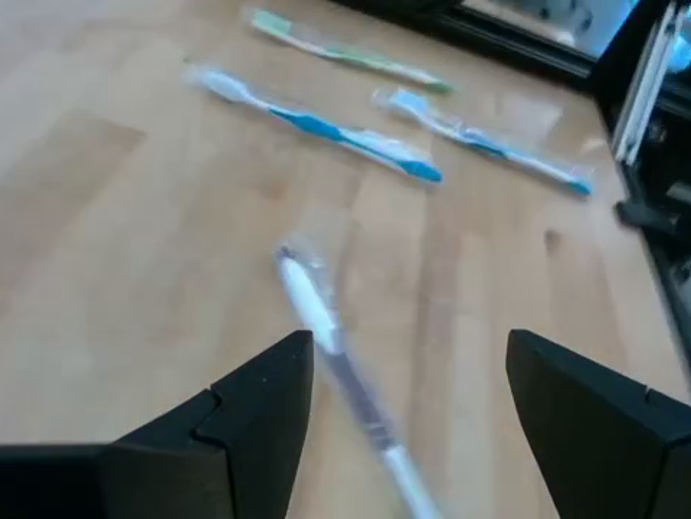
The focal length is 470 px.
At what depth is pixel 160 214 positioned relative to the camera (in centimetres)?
26.2

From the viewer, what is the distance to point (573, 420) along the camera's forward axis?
0.251 ft

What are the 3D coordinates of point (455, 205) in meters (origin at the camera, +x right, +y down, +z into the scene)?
(0.079, -0.038, 0.329)

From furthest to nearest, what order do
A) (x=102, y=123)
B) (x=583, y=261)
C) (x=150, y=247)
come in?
(x=583, y=261)
(x=102, y=123)
(x=150, y=247)

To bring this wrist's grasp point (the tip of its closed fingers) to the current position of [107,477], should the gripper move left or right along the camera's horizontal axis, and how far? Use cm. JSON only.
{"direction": "left", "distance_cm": 3.4}

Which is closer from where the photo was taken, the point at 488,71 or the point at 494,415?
the point at 494,415

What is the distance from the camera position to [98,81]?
31.7 centimetres

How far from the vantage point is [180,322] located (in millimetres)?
225

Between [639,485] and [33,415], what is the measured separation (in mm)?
207

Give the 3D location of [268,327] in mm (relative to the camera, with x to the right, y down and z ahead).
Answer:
(-38, 34, 234)

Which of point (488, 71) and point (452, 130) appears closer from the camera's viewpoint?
point (452, 130)

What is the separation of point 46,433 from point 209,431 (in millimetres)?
161

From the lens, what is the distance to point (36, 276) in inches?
8.74

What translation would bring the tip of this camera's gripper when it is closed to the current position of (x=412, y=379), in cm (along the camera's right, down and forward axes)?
(1.9, 4.1, 12.7)

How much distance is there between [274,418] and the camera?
77 mm

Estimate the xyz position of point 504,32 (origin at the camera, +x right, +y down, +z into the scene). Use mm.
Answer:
(180, -257, 519)

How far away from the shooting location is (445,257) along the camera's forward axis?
0.295m

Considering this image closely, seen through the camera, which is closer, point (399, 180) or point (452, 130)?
point (399, 180)

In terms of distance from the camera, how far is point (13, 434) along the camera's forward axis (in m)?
0.180

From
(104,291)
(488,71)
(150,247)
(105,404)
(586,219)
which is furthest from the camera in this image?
(488,71)

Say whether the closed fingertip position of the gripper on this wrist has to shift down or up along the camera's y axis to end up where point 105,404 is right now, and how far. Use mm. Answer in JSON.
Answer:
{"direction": "down", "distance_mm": 40}

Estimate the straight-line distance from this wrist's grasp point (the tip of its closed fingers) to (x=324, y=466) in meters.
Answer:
0.116

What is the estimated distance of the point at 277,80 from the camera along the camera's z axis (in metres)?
0.372

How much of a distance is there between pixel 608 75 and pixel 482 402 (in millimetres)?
423

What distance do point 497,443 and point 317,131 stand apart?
233 mm

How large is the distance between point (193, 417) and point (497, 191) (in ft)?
1.072

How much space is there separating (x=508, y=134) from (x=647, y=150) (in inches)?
9.35
